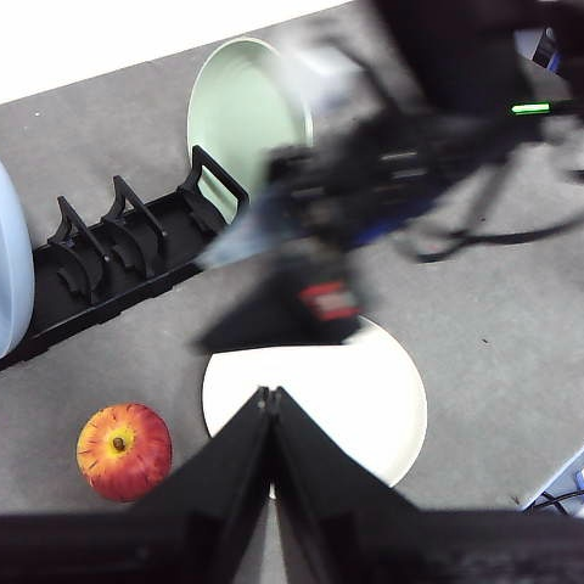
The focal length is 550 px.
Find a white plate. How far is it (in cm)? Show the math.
Pixel: (360, 388)
Opposite edges: (213, 355), (426, 415)
Size in pixels = √((426 − 213)² + (415 − 355)²) = 221 px
Actual size ≈ 20.0 cm
Depth = focal length × actual size ÷ size in pixels = 550 × 20.0 ÷ 221 = 49.8 cm
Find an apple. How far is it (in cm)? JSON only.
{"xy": [124, 444], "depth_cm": 41.8}
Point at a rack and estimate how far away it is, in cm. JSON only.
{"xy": [95, 270], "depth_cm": 57.3}
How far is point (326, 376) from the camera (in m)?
0.526
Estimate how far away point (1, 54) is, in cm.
73.5
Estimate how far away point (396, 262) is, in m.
0.636
